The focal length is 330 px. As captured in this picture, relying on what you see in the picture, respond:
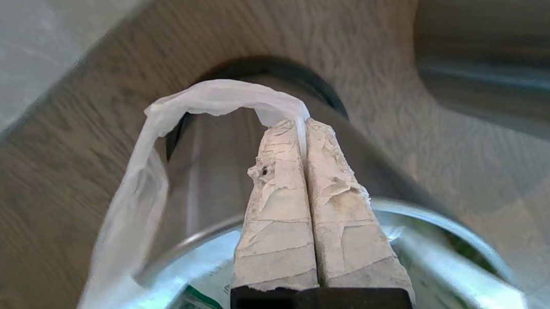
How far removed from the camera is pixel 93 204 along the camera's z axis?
0.421m

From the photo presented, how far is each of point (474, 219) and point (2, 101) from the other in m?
0.669

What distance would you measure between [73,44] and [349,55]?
32.0 cm

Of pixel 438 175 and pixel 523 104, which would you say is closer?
pixel 523 104

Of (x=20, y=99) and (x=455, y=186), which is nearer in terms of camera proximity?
(x=20, y=99)

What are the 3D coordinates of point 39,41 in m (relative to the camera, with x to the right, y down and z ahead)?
(-0.252, -0.122, 0.349)

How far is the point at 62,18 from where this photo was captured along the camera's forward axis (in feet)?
1.134

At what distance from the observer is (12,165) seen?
0.386 metres

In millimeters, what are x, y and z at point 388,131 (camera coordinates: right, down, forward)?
(157, -33, 462)

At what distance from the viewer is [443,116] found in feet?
1.519

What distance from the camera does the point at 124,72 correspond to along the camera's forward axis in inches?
14.75

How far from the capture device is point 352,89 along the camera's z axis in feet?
1.434

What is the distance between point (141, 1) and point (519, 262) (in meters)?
0.717

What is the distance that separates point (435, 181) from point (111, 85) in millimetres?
460

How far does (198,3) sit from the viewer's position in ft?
1.197

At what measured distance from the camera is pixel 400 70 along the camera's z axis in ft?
1.430

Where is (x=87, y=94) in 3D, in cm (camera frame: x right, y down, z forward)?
(-21.5, -6.9, 37.5)

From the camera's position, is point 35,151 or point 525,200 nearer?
point 35,151

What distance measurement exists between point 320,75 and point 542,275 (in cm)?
56.7

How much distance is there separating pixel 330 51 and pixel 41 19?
32.4 cm

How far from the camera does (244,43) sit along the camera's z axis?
15.27 inches
